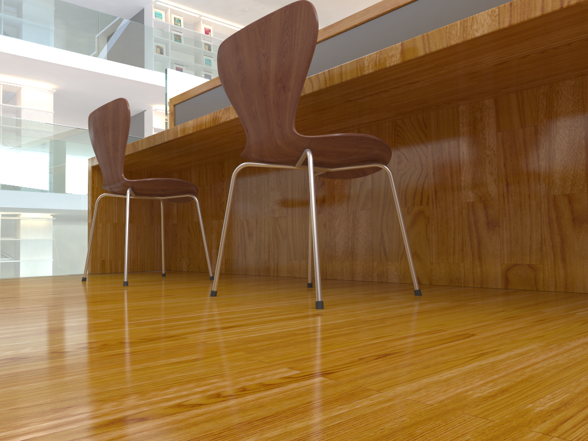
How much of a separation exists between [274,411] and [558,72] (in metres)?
1.22

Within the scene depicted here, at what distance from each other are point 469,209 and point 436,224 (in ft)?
0.41

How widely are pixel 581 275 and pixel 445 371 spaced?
3.17ft

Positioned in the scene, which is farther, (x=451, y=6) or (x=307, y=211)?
(x=307, y=211)

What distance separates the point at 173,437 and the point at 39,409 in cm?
15

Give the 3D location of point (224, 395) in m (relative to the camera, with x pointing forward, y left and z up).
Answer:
(0.46, 0.06, -0.16)

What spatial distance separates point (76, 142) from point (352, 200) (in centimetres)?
159

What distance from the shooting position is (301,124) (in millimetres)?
1793

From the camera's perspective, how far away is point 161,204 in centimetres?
228

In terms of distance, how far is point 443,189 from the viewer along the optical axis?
1.61 meters

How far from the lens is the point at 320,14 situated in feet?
32.1

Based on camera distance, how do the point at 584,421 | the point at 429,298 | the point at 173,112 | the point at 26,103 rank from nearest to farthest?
1. the point at 584,421
2. the point at 429,298
3. the point at 173,112
4. the point at 26,103

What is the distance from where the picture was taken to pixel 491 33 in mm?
1034

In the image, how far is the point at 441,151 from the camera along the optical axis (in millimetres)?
1618

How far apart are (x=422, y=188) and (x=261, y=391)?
1309 mm

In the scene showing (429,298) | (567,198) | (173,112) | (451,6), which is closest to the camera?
(429,298)

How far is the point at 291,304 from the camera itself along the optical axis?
116 cm

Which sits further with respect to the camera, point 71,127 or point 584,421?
point 71,127

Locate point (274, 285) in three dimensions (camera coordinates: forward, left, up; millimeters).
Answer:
(1733, 65, -220)

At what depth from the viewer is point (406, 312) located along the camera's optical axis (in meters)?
1.00

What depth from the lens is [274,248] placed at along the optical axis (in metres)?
2.23

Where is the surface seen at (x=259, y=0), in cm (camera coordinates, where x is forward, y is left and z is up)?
(953, 65, 412)

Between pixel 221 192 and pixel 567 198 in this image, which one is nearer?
pixel 567 198
